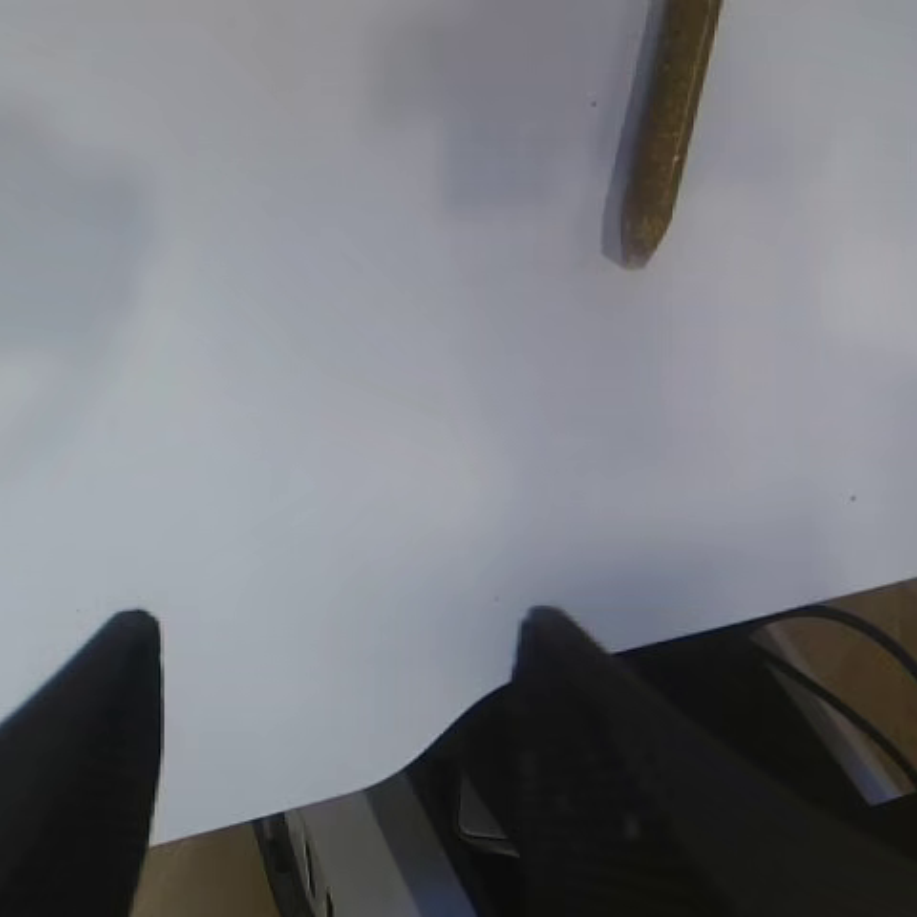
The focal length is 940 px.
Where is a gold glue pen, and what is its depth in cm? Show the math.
Position in the image: (667, 125)
Edge pixels: (639, 126), (691, 138)
Size in pixels = √((691 − 639)² + (138 − 126)²) = 53 px
Actual size ≈ 1.5 cm
Distance from the camera = focal length × actual size / size in pixels = 940 × 1.5 / 53 = 26.6 cm
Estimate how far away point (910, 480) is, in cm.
31.6
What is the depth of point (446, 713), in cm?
30.4
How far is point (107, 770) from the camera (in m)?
0.09
